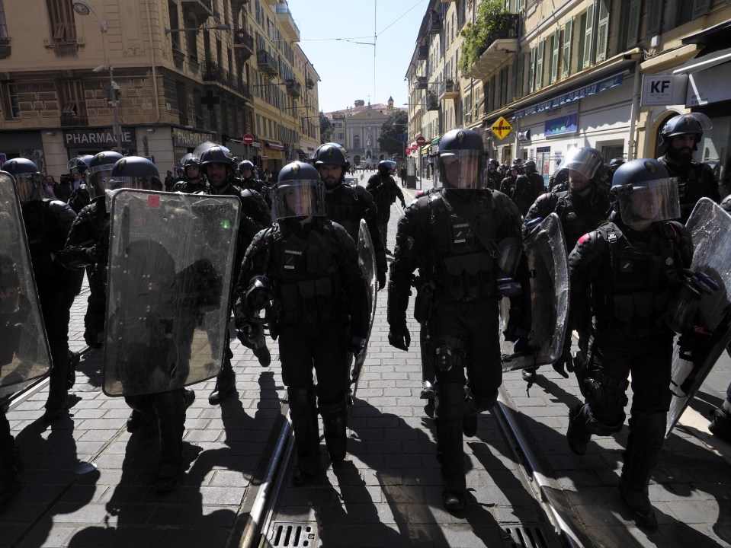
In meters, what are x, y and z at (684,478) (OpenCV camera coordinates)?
(1.89, 1.21, 2.94)

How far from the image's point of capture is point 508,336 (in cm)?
320

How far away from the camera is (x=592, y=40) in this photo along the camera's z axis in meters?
13.8

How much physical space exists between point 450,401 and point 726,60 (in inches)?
343

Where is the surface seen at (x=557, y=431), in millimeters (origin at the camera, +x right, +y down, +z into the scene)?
(1358, 1119, 3508)

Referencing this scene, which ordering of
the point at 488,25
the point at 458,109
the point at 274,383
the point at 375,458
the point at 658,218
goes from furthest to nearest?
the point at 458,109 → the point at 488,25 → the point at 274,383 → the point at 375,458 → the point at 658,218

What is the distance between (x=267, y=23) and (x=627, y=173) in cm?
4583

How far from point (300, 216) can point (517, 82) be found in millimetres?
20815

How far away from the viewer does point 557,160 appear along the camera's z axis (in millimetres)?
16984

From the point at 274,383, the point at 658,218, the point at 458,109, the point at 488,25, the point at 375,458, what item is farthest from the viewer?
the point at 458,109

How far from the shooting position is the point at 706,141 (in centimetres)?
938

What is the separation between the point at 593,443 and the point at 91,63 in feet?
76.5

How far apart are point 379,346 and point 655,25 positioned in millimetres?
10124

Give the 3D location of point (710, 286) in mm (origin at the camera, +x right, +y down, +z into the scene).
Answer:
(1712, 62, 2459)

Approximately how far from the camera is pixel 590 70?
13.6 metres

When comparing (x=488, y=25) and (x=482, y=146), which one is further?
(x=488, y=25)

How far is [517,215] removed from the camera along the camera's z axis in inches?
119

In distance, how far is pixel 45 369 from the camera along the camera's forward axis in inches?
114

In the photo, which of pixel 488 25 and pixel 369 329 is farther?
pixel 488 25

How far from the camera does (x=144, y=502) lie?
2.83 meters

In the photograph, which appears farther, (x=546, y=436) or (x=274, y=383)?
(x=274, y=383)

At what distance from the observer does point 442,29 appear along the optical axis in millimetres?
41094

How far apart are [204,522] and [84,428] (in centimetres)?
160
